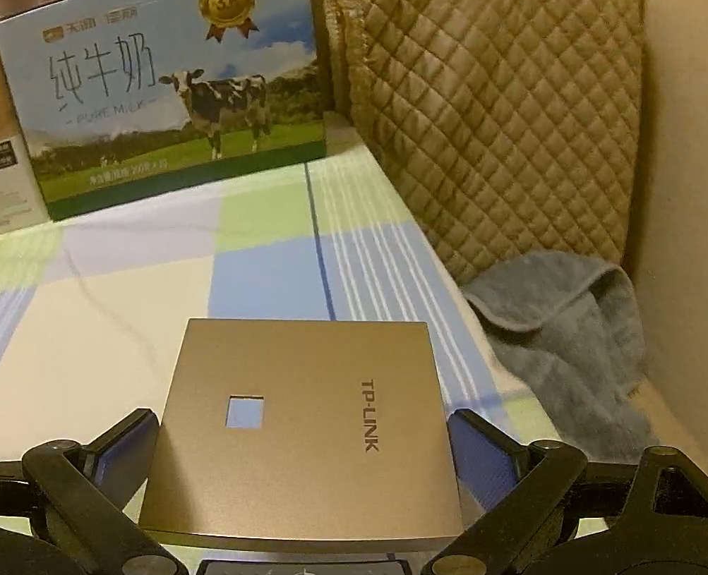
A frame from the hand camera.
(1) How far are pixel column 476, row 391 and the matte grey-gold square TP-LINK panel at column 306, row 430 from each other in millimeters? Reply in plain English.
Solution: Somewhere around 145 mm.
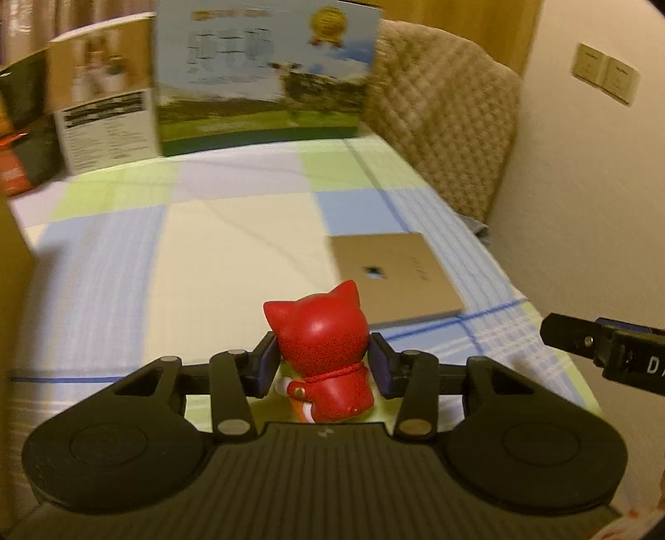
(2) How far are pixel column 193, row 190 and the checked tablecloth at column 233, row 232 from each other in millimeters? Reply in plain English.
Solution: Somewhere around 81 mm.
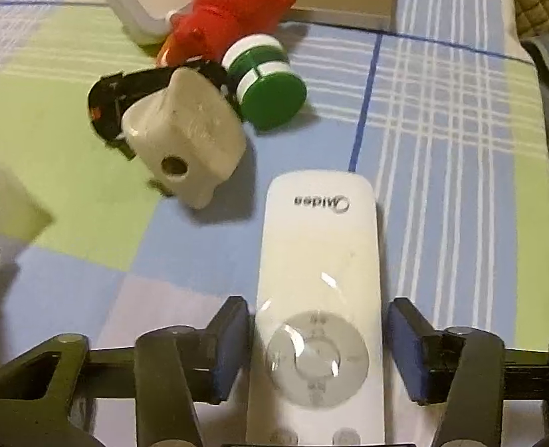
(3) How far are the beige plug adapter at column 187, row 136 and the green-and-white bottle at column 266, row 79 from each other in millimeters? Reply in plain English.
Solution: Somewhere around 53 mm.
